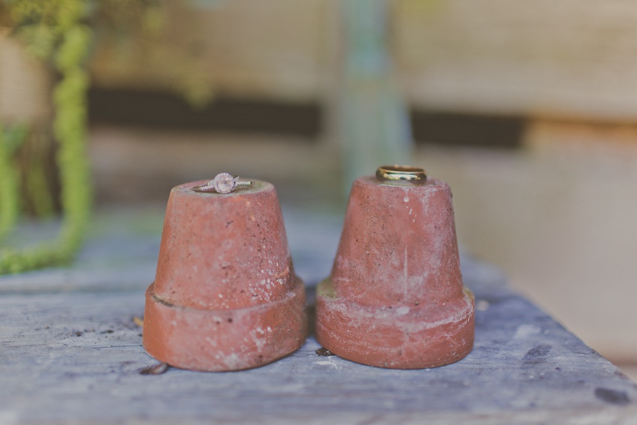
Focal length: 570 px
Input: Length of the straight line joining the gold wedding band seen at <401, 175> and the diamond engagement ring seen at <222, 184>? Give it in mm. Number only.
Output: 71
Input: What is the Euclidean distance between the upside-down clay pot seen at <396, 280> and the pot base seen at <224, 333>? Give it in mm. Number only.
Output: 69
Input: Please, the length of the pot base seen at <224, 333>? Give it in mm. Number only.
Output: 61
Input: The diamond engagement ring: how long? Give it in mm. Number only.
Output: 23
